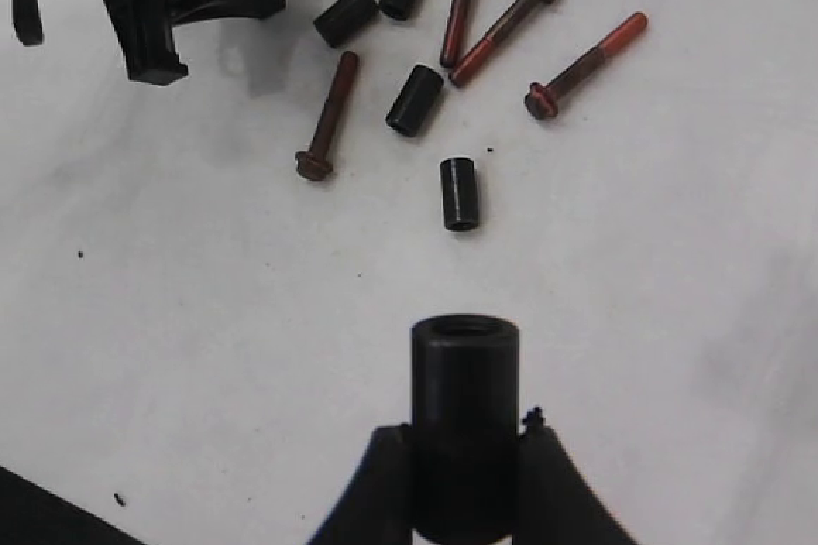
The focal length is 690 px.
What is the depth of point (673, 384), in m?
0.322
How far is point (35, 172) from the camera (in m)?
0.420
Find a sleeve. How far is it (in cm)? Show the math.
Position in the image: (464, 379)
Edge pixels: (412, 432), (516, 432)
Size in the image = 516 - 412 = 104 px
True size ≈ 1.7 cm
Distance = focal length · true size / size in the image = 690 · 1.7 / 104 = 11.3 cm
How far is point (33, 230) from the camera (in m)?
0.411
